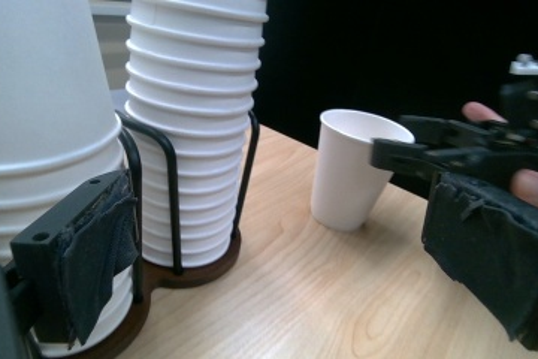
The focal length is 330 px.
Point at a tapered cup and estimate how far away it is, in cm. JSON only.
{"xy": [348, 172], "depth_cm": 30.5}
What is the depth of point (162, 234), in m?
0.238
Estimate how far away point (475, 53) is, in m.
0.851
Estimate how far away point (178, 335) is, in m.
0.222
